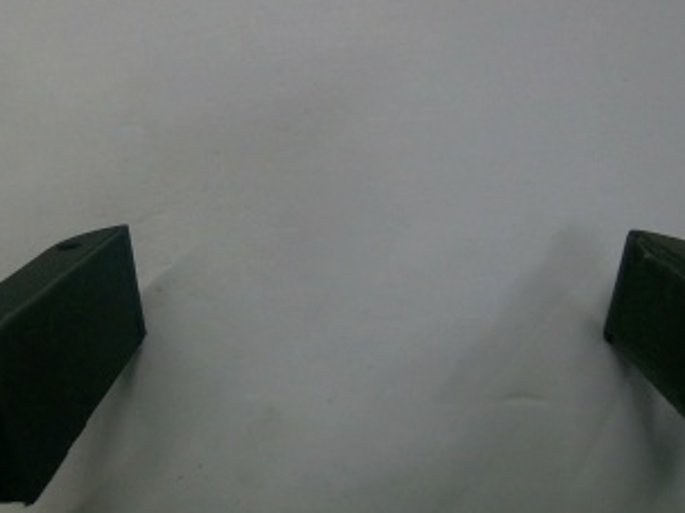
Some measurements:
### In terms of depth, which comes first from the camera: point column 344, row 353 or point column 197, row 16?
Point column 344, row 353.

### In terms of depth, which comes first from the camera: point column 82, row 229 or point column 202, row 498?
Point column 202, row 498.

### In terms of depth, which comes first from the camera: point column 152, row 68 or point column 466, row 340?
Point column 466, row 340.

